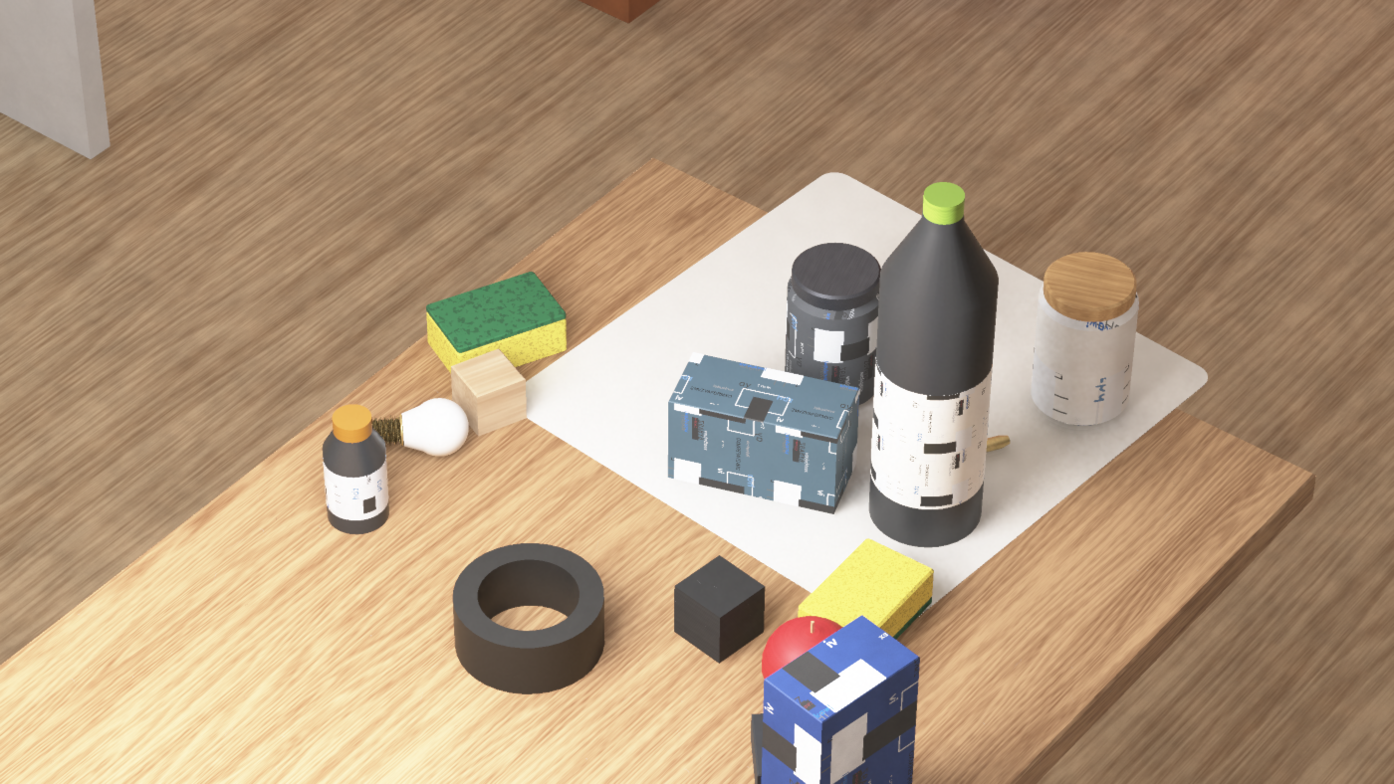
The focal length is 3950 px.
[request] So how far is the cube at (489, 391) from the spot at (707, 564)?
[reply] approx. 27 centimetres
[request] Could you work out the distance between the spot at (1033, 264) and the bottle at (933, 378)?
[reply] approx. 162 centimetres
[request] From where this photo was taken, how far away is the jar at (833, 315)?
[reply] approx. 309 centimetres
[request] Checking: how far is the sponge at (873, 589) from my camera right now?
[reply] approx. 296 centimetres
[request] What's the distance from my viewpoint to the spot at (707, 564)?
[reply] approx. 296 centimetres
